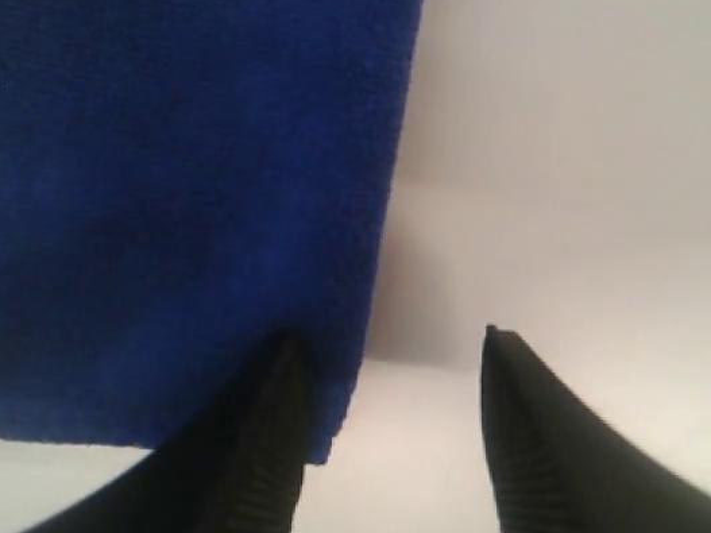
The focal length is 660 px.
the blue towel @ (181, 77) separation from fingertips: 0.064 m
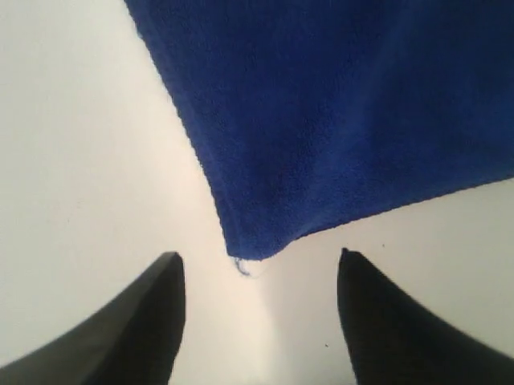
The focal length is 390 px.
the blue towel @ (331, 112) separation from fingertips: 0.073 m
